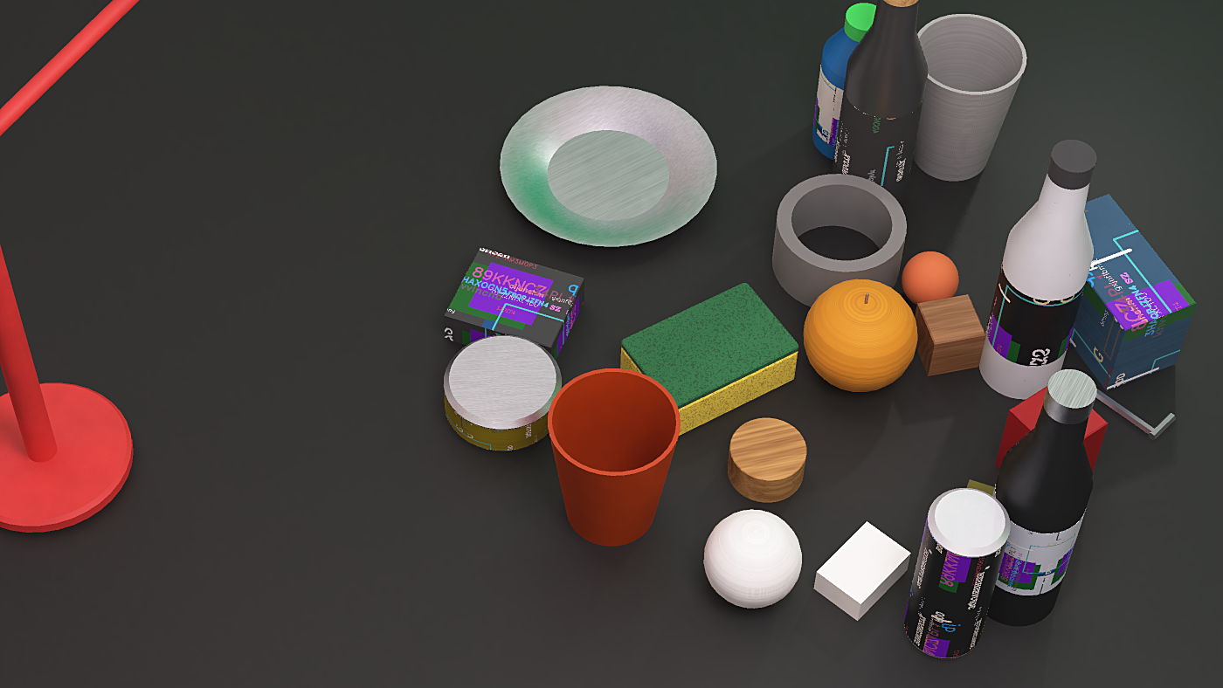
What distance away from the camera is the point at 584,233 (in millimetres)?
1801

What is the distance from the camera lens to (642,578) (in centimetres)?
162.5

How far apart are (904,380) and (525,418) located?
0.288 meters

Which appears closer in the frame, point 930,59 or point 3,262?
point 3,262

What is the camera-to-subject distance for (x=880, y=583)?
5.252 ft

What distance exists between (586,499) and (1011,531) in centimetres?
28.4

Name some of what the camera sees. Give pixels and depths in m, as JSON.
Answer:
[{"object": "sponge", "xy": [715, 354], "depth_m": 1.696}, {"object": "bottle", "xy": [1041, 279], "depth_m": 1.622}]

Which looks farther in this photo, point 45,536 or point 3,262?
point 45,536

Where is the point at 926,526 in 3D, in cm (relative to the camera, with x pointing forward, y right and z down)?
(150.9, 20.2, 11.7)

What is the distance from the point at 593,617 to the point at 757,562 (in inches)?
4.88

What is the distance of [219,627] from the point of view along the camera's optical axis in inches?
62.74

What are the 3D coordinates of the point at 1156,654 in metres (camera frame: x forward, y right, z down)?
(1.597, 0.370, 0.211)

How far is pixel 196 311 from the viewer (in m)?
1.762

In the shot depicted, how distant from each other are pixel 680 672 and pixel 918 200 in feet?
1.542

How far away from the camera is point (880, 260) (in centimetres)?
174.5

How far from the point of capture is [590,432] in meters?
1.640

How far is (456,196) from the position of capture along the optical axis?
6.034 ft

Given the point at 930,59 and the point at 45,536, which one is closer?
the point at 45,536
